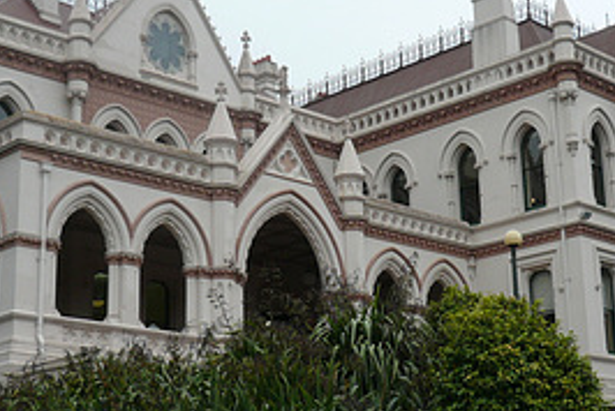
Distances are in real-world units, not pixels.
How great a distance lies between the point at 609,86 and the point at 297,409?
20.7 metres

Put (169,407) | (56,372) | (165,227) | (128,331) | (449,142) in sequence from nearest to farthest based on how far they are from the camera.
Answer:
(169,407), (56,372), (128,331), (165,227), (449,142)

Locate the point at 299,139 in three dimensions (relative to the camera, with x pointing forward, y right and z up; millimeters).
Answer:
(26699, -187, 1569)

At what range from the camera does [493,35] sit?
32.9 meters

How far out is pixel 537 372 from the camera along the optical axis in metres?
14.5

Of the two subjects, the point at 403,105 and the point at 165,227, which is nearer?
the point at 165,227

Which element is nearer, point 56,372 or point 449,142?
point 56,372

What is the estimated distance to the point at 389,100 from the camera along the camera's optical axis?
3480 cm

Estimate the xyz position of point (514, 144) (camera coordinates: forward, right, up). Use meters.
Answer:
(31.19, 5.83, 1.72)

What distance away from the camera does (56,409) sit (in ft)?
49.1

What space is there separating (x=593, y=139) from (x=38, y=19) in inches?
616

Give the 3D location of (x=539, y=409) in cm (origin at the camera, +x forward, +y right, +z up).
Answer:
(1416, 301, -265)

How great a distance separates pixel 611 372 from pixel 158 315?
11.9 metres

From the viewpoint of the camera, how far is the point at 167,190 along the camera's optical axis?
24.1 metres

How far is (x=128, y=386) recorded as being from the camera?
1520 centimetres

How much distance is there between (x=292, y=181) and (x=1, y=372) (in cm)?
854

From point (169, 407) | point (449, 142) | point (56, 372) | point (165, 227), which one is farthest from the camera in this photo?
point (449, 142)

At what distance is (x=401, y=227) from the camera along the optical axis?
29192 mm

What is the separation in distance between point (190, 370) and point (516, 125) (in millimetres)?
17904

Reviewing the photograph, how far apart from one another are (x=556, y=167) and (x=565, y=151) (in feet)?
1.62

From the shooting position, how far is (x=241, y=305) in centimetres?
2437

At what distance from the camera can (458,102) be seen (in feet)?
107

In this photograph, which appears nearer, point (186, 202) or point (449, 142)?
point (186, 202)
